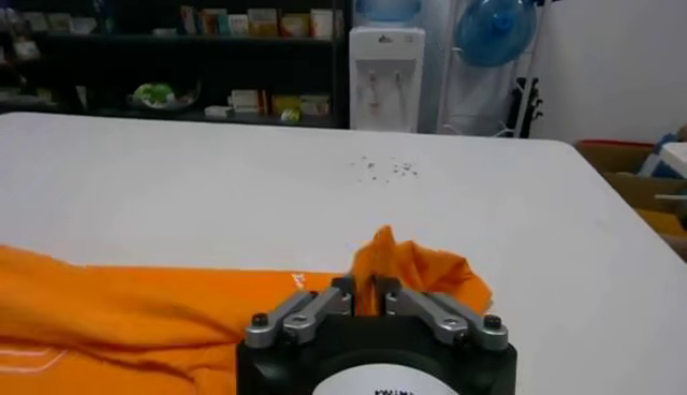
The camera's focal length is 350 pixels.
1. how far away is the surface at <256, 23> from the camera in this shot
1695 millimetres
2. Check whether the distance from the camera to the surface at <119, 284> is below 530 millimetres.
yes
3. Camera distance of the surface at <332, 31>?
1521 millimetres
4. What's the depth to the surface at <441, 215>?
432 millimetres
5. Which is at a greater distance from the camera, the surface at <215, 83> or the surface at <590, 344>?
the surface at <215, 83>
6. Need depth of the surface at <669, 335> from the camera.
279 millimetres
7. Straight-line distance, the surface at <215, 83> to the surface at <256, 23>?
452 millimetres
